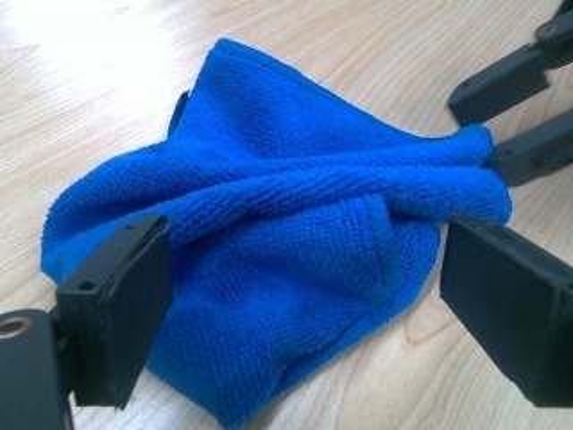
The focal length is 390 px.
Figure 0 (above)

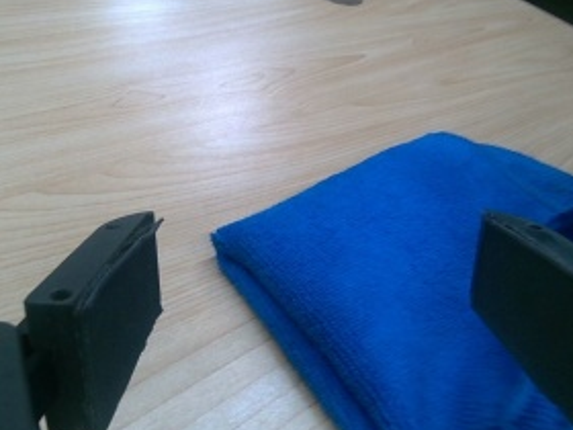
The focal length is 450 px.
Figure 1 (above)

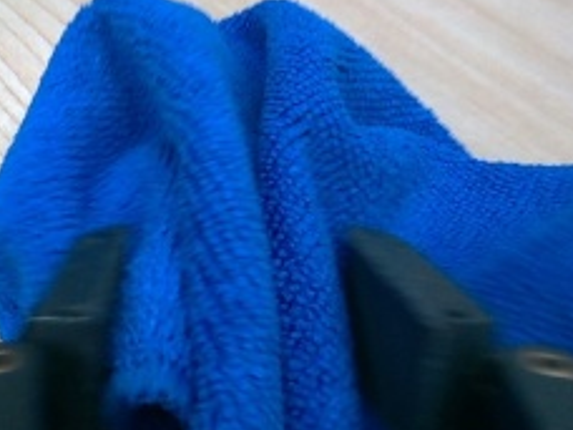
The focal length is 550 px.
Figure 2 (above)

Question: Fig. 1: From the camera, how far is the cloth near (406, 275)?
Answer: Estimated at 18.3 cm.

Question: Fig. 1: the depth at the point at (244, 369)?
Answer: About 16.2 cm from the camera.

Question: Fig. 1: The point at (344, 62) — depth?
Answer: That's 33.8 cm.

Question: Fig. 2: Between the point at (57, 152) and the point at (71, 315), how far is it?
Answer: Approximately 4.6 cm.

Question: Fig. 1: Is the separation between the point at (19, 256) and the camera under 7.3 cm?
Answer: Nope.

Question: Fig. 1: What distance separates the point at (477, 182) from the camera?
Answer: Close to 22.7 cm.

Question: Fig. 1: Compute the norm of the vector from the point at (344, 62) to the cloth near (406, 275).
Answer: roughly 20.9 cm

